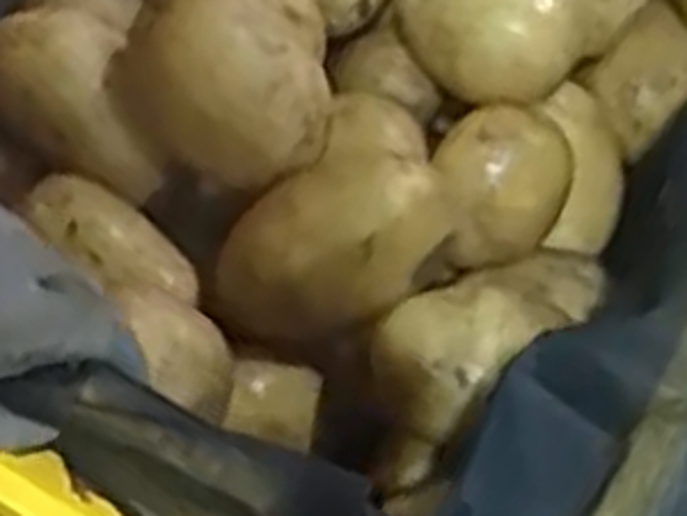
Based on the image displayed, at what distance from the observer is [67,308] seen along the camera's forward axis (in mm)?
490

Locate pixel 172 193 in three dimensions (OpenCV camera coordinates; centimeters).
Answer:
(-8.0, -3.0, 67.5)

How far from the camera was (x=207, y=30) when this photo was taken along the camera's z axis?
625mm

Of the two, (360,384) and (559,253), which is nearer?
(360,384)

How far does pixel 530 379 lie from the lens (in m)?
0.514

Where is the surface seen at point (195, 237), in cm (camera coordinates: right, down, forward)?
(-7.0, -1.0, 67.8)

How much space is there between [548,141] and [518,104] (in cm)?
2.4

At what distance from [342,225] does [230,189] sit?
0.228 feet

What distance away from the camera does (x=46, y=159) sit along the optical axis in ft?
2.218

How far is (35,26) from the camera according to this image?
0.654 meters

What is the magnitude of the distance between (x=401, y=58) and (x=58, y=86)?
173 mm

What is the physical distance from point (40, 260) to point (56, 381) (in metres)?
0.046

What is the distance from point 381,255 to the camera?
2.042 ft

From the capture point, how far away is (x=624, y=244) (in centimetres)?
69.2

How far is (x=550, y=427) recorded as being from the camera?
51.5cm

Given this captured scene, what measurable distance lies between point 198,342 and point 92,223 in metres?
0.098

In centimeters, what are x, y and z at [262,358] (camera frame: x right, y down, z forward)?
(-3.6, 4.5, 64.3)

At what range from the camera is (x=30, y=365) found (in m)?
0.481

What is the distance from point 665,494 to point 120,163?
0.972 ft
